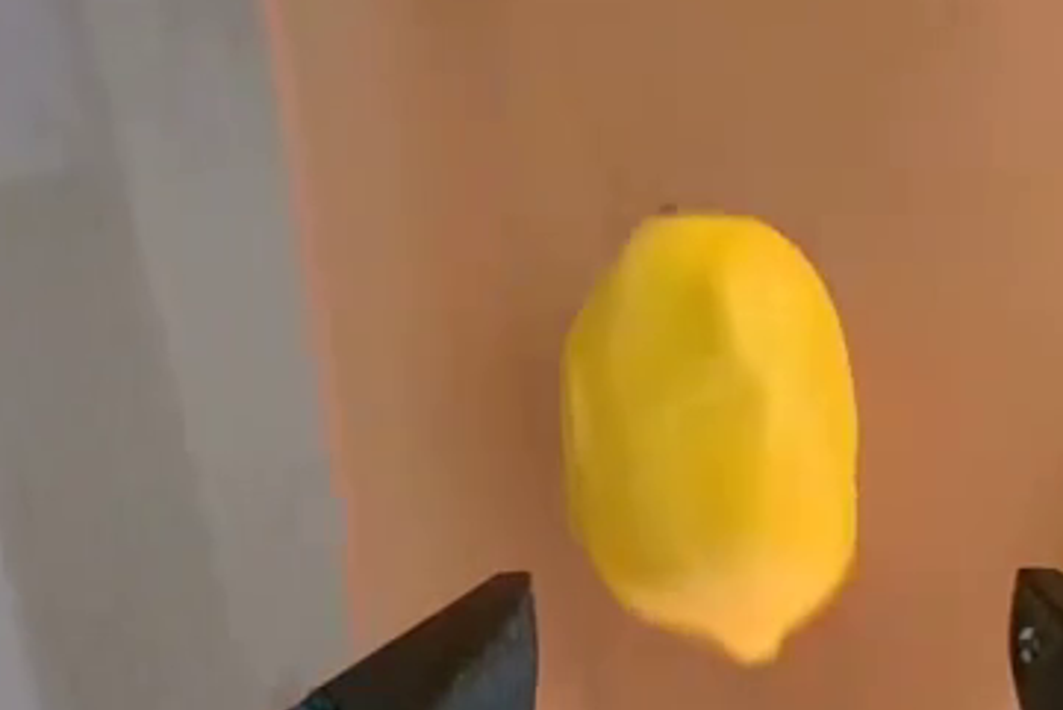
The lemon at (x=708, y=384) has a depth from the camera of 13 centimetres.
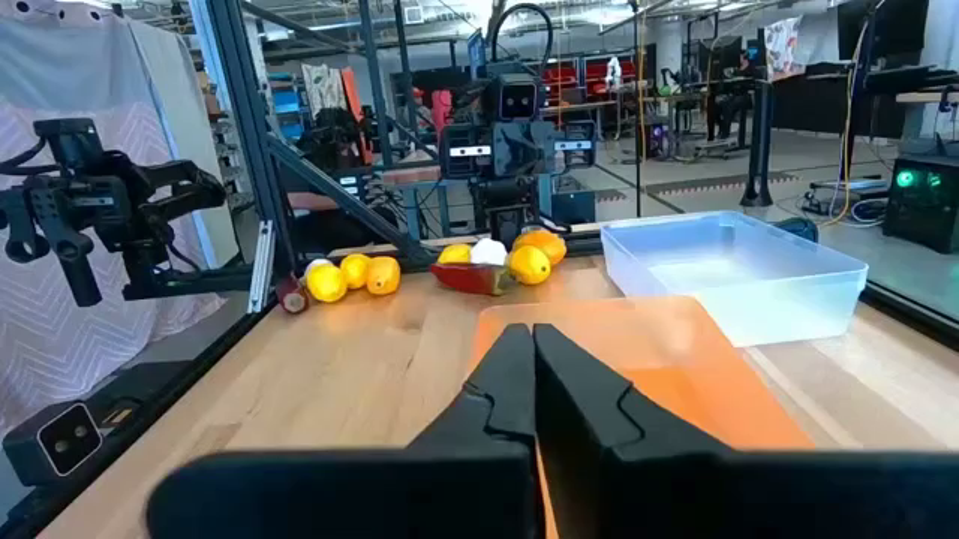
The lemon at (x=531, y=267) has a depth from the camera of 66 centimetres.
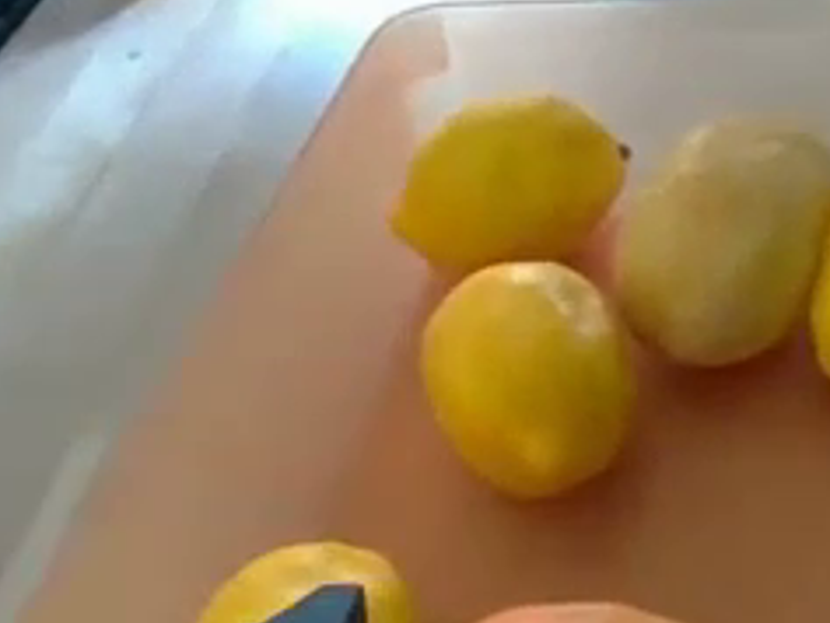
The lemon at (x=523, y=355) has a depth from the camera of 26 centimetres.
